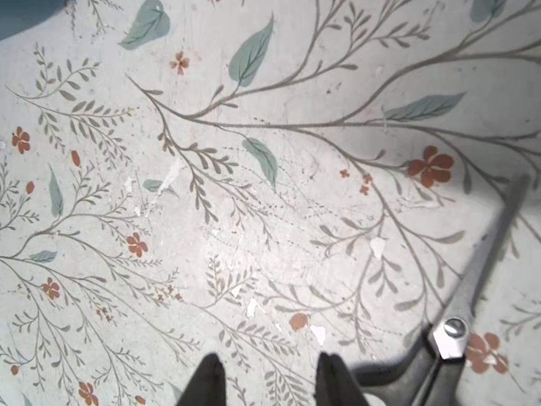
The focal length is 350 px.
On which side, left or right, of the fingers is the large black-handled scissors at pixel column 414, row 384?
right

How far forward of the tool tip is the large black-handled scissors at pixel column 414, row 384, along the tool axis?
3.6 cm

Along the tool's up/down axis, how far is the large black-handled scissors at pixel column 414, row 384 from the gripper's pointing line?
down: 5.7 cm

